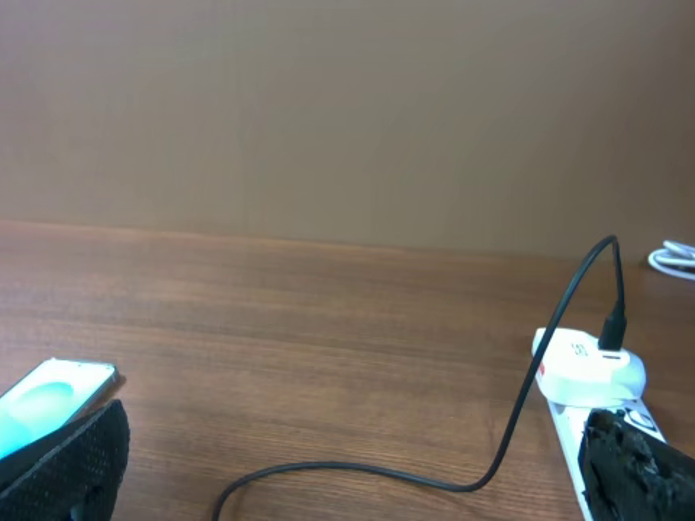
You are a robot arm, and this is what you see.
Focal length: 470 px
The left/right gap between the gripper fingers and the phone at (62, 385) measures 9.1 in left.
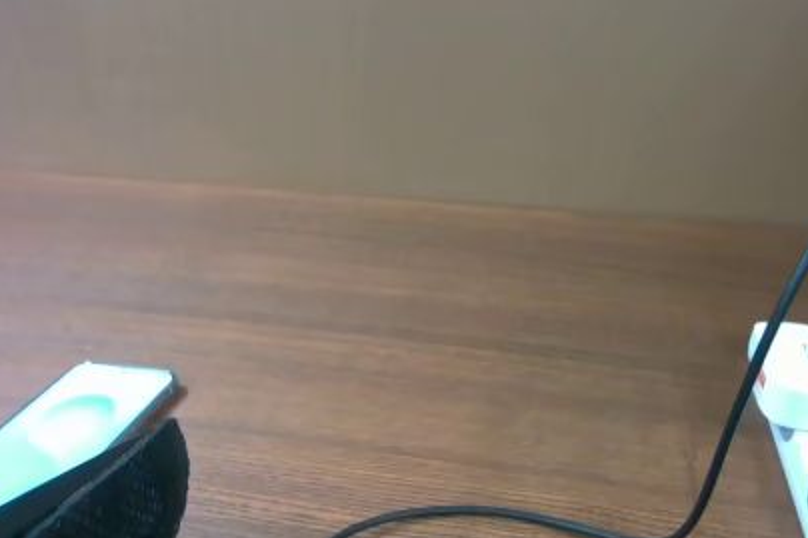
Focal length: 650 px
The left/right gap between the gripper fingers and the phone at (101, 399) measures 9.0 in left.
